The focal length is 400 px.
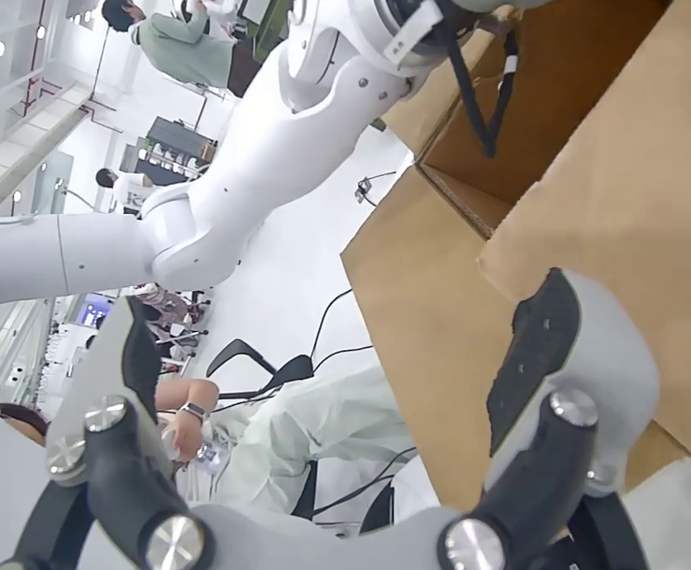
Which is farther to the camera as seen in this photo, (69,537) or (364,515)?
(364,515)

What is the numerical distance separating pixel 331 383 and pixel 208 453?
1.350 feet

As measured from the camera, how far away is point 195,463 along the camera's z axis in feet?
3.340

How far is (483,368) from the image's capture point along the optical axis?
237 millimetres

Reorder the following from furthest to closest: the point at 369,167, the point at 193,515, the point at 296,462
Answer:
1. the point at 369,167
2. the point at 296,462
3. the point at 193,515

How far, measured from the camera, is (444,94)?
0.355 metres

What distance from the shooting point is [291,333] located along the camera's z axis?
235.6cm

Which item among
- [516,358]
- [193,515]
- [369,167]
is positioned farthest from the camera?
[369,167]

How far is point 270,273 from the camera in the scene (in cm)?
302.2

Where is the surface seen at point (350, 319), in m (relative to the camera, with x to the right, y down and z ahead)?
(0.003, 0.161, 1.856)

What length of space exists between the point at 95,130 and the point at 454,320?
6.726 m

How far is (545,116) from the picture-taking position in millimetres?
369

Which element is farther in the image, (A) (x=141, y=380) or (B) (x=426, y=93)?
(B) (x=426, y=93)

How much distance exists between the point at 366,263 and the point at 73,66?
7218 millimetres

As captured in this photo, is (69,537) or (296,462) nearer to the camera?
(69,537)

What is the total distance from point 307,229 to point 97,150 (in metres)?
4.549

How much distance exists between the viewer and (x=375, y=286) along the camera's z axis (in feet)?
1.151

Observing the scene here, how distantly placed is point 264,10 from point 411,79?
1787 mm

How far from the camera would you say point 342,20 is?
22.8 centimetres

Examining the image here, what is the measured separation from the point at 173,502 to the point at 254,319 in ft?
9.842

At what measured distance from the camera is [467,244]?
0.922 feet

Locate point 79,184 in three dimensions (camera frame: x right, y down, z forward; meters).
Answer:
(-3.779, -1.413, 5.329)

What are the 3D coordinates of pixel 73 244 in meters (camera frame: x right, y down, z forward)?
(-0.287, -0.042, 0.396)
